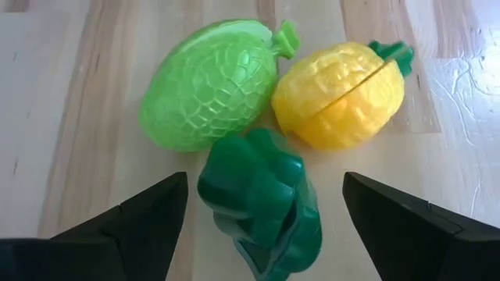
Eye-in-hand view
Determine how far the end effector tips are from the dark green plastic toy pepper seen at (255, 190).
About 3.1 cm.
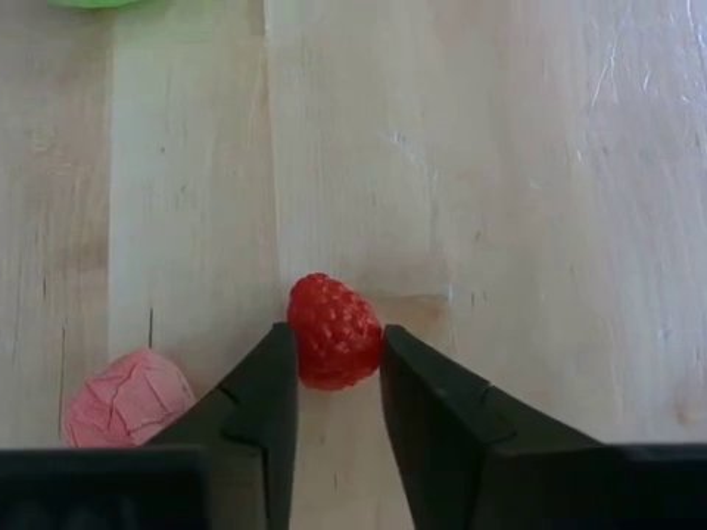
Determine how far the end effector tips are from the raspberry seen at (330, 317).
About 0.9 cm.
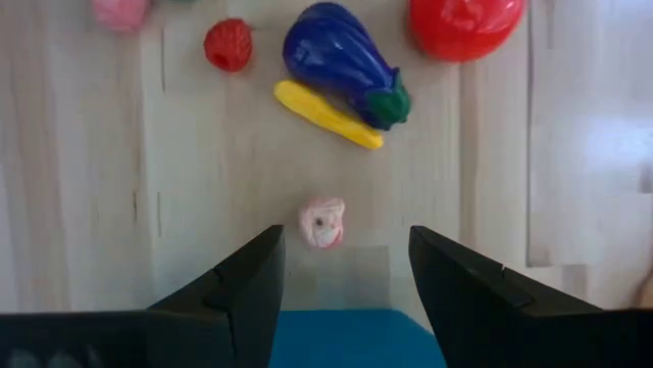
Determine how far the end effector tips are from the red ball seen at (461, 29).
About 11.8 cm.
